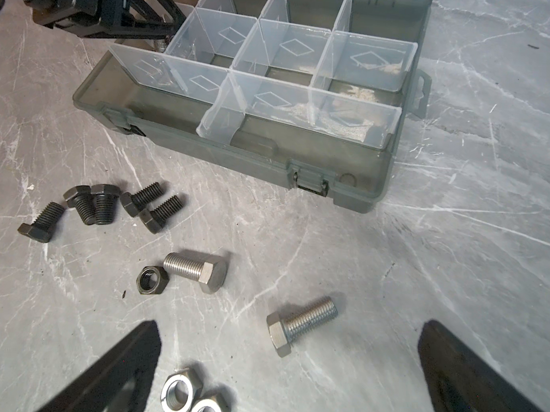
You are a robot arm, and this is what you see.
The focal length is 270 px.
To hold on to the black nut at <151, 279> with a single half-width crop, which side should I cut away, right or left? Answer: right
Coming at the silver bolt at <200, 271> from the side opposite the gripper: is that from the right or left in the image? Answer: left
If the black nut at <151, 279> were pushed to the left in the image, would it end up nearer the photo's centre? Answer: no
